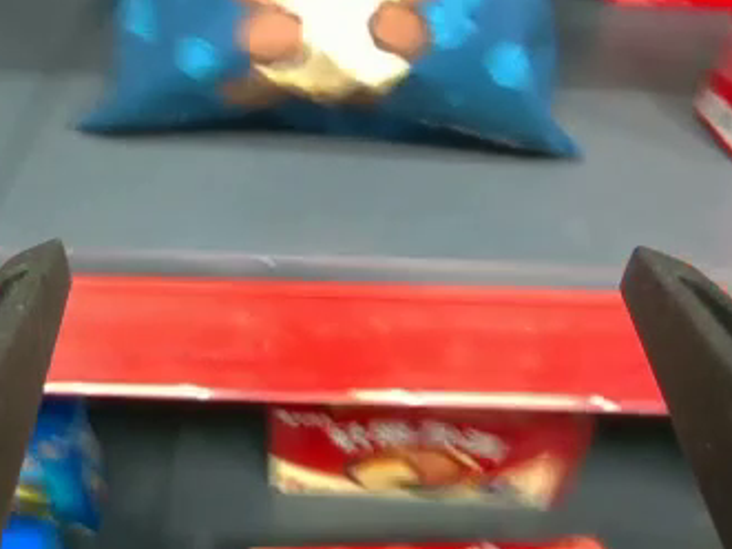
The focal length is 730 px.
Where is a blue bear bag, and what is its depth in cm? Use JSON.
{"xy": [335, 12], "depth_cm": 27.6}
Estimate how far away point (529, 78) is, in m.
0.282
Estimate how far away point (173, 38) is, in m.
0.281
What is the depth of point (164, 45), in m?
0.283
